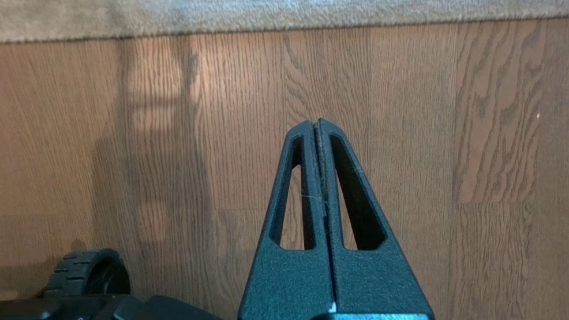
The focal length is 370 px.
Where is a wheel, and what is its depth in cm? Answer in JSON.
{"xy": [89, 274], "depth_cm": 51.2}
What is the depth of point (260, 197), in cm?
58.1
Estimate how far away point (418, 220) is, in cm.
57.0
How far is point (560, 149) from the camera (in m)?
0.554
